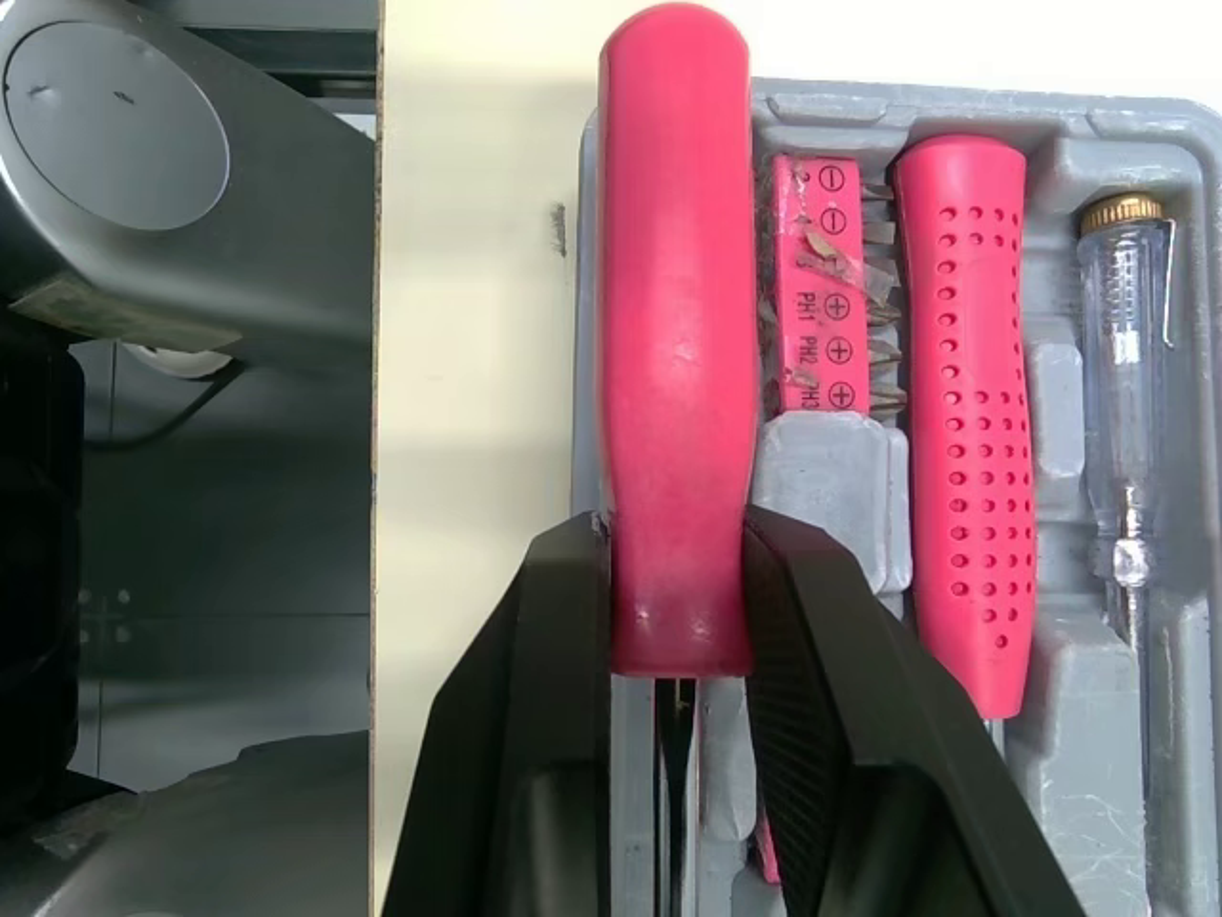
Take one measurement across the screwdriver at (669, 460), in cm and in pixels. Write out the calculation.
Real size ≈ 1.8 cm
Opposite edges: (604, 460), (751, 460)
Apparent size = 751 − 604 = 147 px
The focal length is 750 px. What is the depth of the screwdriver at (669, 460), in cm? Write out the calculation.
Depth = focal length × real size / apparent size = 750 × 1.8 / 147 = 9.2 cm
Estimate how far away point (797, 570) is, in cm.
7.6
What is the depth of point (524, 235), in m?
0.146
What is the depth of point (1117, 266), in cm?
13.4
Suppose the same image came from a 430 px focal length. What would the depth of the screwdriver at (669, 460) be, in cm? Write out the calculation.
Depth = focal length × real size / apparent size = 430 × 1.8 / 147 = 5.3 cm
